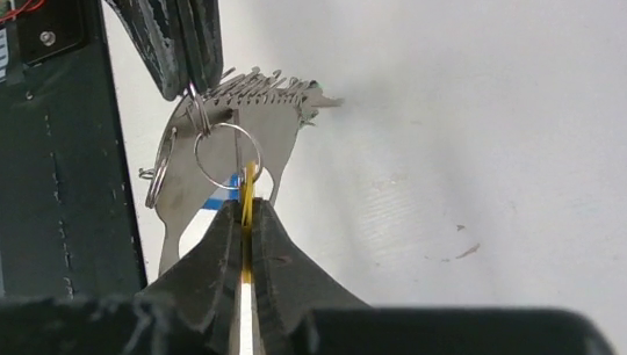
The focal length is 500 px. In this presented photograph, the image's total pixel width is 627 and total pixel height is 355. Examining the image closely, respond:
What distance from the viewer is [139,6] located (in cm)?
10.4

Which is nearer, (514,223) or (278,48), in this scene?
(514,223)

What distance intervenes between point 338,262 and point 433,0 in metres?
0.21

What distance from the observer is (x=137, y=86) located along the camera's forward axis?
16.31 inches

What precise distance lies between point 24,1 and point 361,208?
370 millimetres

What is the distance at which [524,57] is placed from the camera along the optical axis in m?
0.36

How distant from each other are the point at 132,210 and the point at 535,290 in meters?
0.30

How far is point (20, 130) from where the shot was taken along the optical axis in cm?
42.7

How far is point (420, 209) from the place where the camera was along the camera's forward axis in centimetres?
35.9

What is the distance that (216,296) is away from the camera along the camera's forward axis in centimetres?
7.9

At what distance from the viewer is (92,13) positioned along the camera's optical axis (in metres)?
0.44

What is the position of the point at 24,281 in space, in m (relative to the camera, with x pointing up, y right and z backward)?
(-0.089, -0.246, -0.402)

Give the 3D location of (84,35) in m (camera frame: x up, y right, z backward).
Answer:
(0.130, -0.210, -0.430)

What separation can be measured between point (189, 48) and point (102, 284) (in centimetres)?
33.3

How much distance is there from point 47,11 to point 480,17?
1.241ft

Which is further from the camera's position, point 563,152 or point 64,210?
point 64,210

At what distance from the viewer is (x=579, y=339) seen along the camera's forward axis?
34 millimetres

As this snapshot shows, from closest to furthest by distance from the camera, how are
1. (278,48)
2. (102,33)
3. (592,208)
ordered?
1. (592,208)
2. (278,48)
3. (102,33)

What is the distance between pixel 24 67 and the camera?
0.44 metres

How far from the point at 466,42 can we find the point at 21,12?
398mm

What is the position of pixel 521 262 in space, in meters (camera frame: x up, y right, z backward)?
(-0.054, 0.132, -0.343)

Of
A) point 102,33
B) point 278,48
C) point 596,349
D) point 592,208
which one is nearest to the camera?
point 596,349
